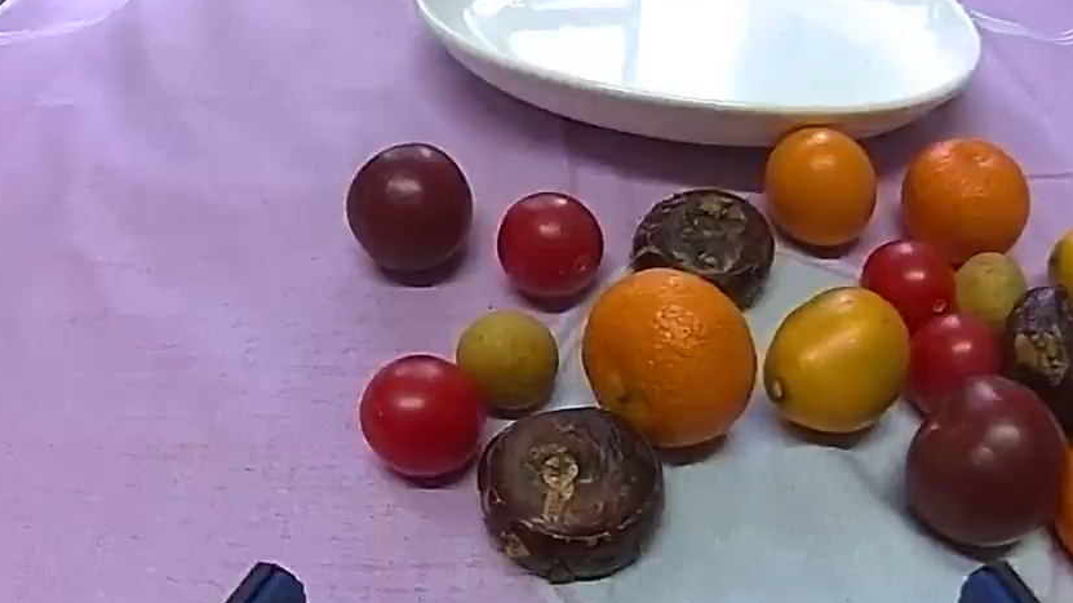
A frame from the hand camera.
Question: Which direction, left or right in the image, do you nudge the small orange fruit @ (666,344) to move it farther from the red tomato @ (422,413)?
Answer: right

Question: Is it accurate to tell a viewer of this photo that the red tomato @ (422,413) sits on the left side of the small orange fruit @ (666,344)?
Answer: yes

